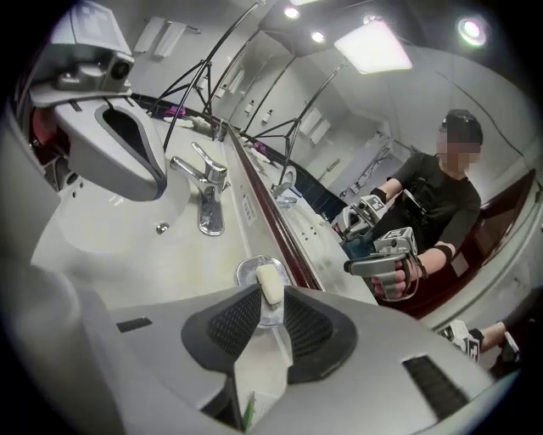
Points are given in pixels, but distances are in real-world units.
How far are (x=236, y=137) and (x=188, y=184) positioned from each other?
42.6cm

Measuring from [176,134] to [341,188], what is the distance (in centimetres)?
210.3

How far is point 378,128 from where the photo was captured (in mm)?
1185

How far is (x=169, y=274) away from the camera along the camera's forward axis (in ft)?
0.570

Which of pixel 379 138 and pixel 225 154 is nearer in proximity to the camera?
pixel 225 154

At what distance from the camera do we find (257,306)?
101 mm

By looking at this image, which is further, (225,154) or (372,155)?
(372,155)

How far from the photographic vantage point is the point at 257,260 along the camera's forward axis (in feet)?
0.669

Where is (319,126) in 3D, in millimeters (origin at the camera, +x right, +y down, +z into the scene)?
(643, -1313, 1495)

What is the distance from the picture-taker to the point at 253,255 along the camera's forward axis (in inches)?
11.66

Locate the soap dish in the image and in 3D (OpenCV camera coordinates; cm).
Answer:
(248, 270), at (-3.8, 7.6, 18.3)

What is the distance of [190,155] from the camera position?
1.581 feet

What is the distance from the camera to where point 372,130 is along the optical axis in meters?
1.252

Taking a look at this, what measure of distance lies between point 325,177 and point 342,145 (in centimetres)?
54.6

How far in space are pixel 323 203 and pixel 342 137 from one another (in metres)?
1.067

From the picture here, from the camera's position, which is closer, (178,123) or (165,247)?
(165,247)

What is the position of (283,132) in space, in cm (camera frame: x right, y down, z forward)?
(12.7, -108.2, 138.9)

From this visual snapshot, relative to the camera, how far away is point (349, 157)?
151.4 cm
